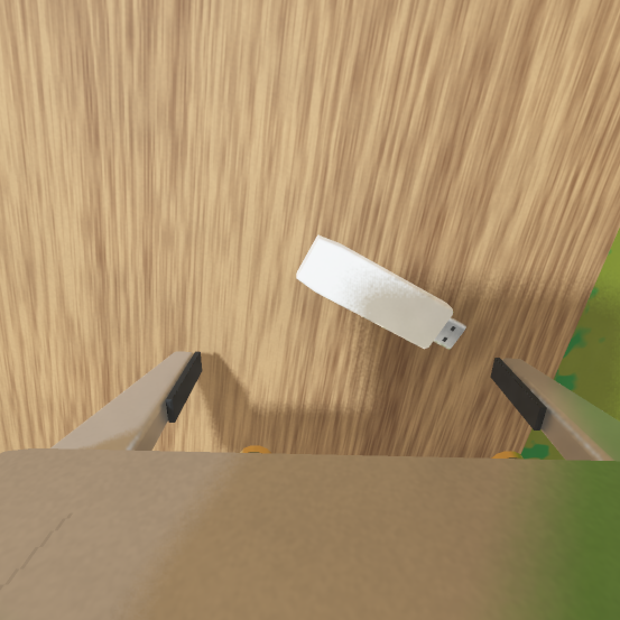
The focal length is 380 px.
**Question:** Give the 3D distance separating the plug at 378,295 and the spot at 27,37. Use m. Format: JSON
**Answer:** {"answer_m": 0.10}

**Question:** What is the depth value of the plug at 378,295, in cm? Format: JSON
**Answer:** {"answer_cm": 10}

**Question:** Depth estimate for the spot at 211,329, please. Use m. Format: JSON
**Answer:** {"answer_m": 0.11}

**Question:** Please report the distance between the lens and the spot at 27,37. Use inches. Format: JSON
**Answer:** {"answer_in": 3}

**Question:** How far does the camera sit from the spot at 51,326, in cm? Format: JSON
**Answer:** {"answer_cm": 11}

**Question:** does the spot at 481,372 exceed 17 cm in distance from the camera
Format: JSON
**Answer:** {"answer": false}

